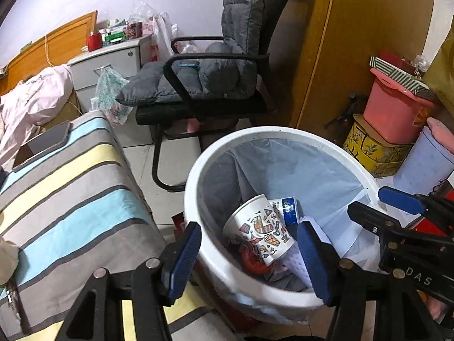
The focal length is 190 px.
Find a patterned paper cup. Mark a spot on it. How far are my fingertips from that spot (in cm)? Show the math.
Where the fingertips would meet: at (248, 226), depth ≈ 13.1 cm
Patterned paper cup: at (253, 224), depth ≈ 22.4 cm
Ahead = object depth − fingertip depth = 22.4 − 13.1 = 9.3 cm
Right of the fingertips ≈ 0.7 cm
Down from the fingertips ≈ 2.3 cm
Total distance = √(ahead² + right² + down²) = √(9.3² + 0.7² + 2.3²) = 9.6 cm
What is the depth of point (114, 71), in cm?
58.6
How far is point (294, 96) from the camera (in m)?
0.606
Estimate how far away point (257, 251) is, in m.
0.226
